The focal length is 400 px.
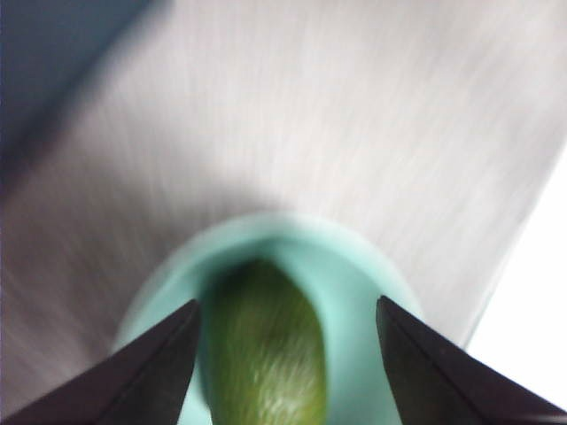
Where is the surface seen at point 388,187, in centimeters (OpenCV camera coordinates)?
(5.8, -1.5, 23.6)

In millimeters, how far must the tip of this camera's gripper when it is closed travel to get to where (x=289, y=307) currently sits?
38

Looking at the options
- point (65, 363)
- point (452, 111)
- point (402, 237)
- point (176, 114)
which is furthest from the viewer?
point (452, 111)

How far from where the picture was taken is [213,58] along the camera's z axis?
0.728ft

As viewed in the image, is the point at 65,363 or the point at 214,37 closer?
the point at 65,363

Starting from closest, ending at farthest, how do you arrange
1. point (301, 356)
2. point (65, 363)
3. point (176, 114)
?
point (301, 356), point (65, 363), point (176, 114)

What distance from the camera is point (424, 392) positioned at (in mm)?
88

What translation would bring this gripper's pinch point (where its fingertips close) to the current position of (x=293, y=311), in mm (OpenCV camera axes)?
(0, 9, 37)

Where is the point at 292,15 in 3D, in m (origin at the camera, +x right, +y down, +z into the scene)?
(0.002, -0.116, 0.237)

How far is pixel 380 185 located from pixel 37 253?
18.0cm

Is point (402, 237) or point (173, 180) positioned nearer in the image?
point (173, 180)

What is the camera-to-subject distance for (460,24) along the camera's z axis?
267 millimetres

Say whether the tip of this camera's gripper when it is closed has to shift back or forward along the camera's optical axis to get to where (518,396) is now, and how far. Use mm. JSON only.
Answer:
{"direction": "back", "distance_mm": 52}

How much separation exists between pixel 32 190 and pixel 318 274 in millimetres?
141

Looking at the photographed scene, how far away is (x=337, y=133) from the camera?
0.234 m

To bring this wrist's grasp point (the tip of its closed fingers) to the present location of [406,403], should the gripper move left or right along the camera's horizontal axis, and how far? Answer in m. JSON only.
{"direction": "right", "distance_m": 0.027}

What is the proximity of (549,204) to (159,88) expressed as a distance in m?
0.253

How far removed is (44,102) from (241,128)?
0.312 ft

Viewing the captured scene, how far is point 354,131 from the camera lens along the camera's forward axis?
0.777 feet

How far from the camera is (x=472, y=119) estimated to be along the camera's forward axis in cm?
25.9

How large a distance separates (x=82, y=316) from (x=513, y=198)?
254mm

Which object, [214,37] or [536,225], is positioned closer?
[214,37]

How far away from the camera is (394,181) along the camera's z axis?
0.238 metres

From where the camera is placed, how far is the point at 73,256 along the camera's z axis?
0.190 m

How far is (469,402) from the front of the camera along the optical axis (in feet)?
0.231

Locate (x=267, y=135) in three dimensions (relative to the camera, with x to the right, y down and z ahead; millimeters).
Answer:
(-12, -43, 223)

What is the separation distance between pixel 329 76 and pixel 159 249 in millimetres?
137
